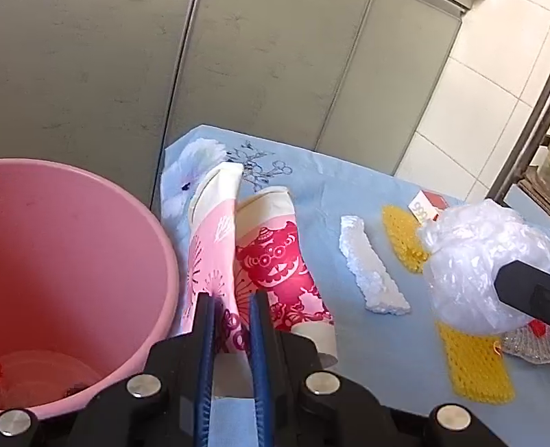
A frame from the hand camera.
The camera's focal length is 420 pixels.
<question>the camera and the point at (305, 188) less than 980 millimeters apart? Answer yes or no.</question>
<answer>yes</answer>
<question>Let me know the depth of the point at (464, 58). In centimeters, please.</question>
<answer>103.1 centimeters</answer>
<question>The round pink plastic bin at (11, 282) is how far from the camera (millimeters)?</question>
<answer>332 millimeters</answer>
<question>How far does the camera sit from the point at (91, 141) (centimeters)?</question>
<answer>70.3 centimeters</answer>
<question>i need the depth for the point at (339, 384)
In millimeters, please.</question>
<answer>81 millimeters</answer>
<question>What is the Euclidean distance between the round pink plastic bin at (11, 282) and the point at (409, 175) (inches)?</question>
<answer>45.2 inches</answer>
